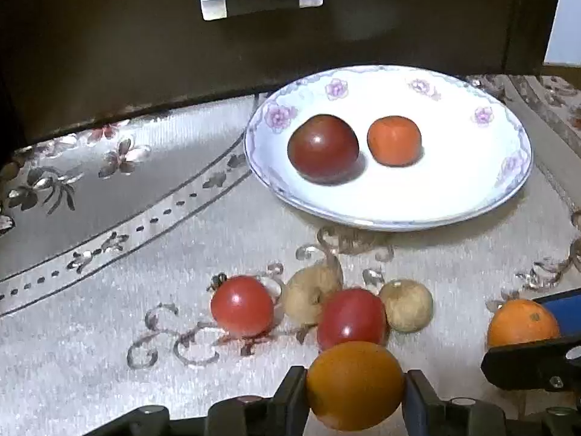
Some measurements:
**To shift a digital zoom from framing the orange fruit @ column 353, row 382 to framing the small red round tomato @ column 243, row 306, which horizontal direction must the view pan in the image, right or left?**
left

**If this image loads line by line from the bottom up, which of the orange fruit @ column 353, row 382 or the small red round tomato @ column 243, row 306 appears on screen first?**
the orange fruit

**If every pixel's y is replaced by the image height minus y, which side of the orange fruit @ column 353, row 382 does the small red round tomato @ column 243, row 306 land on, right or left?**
left

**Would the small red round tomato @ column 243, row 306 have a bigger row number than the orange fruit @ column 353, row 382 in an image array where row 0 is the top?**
no

